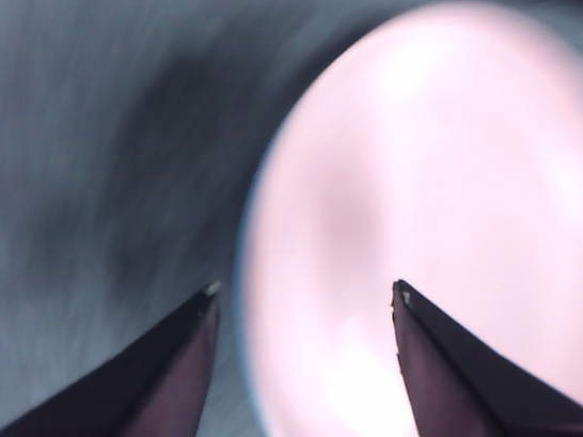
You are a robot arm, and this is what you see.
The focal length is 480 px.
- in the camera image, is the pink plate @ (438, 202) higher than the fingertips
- Yes
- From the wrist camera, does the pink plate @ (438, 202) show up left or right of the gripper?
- Right
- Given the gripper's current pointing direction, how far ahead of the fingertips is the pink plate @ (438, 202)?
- Around 9.0 centimetres
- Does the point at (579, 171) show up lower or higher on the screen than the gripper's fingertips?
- Higher
